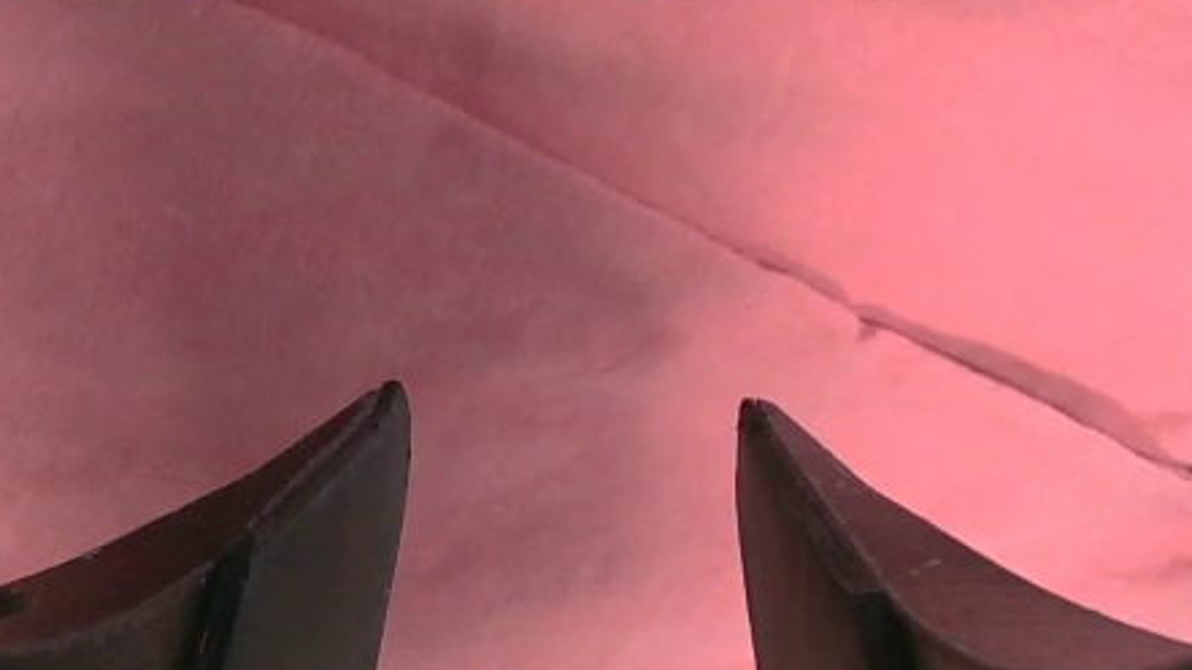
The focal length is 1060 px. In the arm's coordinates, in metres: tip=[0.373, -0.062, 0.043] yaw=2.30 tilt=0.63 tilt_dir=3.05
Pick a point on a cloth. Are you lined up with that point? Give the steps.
Cloth: pixel (931, 44)
Going straight down, the gripper lands at: (487, 324)
Gap right in the image ≈ 0.086 m
Gap up in the image ≈ 0.037 m
Image right, in the arm's axes = (cos(yaw), sin(yaw)) = (cos(2.30), sin(2.30)) = (-0.666, 0.746)
Image up, in the arm's axes = (-sin(yaw), cos(yaw)) = (-0.746, -0.666)
Move = gap right * image right + gap up * image up = 0.086 * (-0.666, 0.746) + 0.037 * (-0.746, -0.666) = (-0.085, 0.040) m
New position = tip + move = (0.373, -0.062) + (-0.085, 0.040) = (0.288, -0.022) m
Length of the move = sqrt((-0.085)^2 + 0.040^2) = 0.094 m
Lined up (within 0.02 m)? 0.094 >= 0.02, so no
